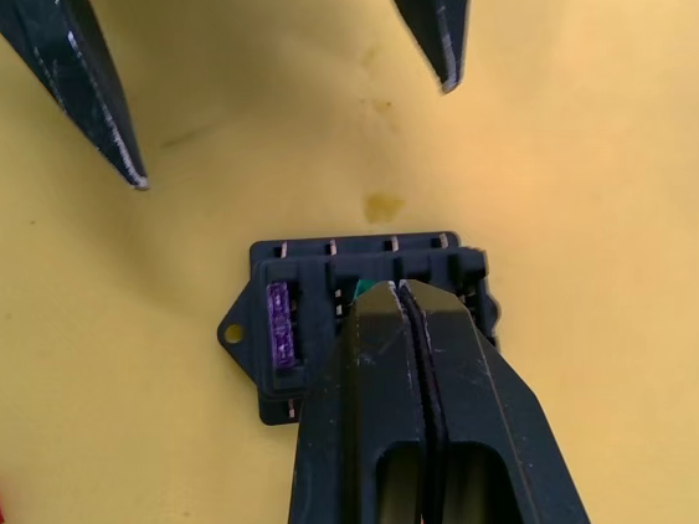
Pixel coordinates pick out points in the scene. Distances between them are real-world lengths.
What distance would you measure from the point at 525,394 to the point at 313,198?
10.3 centimetres

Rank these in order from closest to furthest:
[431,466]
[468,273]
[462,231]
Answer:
[431,466] → [468,273] → [462,231]

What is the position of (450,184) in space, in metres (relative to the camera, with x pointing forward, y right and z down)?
(0.164, 0.034, -0.026)

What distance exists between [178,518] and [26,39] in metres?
0.118

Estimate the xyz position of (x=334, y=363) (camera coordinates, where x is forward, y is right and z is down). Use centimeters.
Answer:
(7.0, -0.2, 1.4)

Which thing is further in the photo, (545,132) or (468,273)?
(545,132)

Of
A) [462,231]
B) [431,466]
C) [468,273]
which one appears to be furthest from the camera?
[462,231]

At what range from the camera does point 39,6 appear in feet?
0.311

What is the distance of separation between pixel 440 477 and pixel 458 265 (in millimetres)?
79

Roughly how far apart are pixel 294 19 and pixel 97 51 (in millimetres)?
77

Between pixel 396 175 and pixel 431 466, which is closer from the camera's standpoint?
pixel 431 466

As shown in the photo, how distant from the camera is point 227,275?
0.474 feet

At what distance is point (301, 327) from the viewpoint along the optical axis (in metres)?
0.127

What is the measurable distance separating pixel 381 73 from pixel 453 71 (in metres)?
0.058

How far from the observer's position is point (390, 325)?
74mm

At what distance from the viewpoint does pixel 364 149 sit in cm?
16.1

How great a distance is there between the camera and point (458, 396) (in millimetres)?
63

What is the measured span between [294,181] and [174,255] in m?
0.043

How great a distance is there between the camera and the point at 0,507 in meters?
0.123

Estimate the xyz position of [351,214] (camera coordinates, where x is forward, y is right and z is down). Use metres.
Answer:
(0.156, 0.001, -0.015)

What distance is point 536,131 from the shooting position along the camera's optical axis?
0.173 metres

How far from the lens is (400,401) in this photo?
2.43 inches
